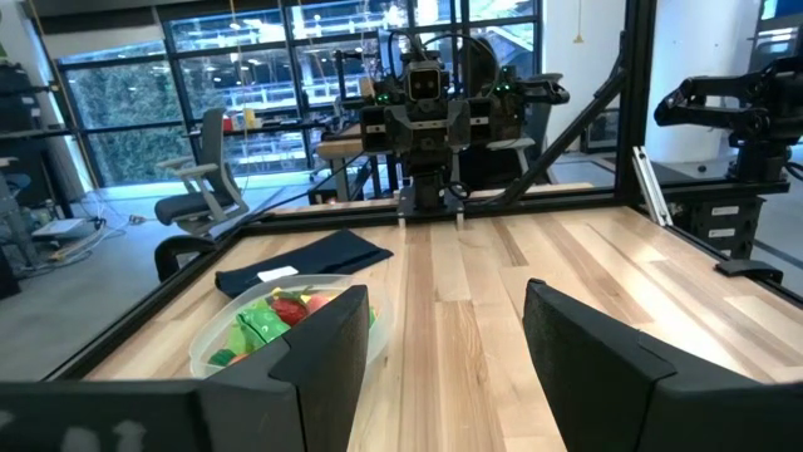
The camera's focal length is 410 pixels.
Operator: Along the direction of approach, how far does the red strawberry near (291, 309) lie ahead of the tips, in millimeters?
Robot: 260 mm
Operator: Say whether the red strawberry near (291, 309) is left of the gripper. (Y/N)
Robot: Y
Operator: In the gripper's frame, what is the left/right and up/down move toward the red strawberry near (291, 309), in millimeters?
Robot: 126 mm left, then 159 mm down
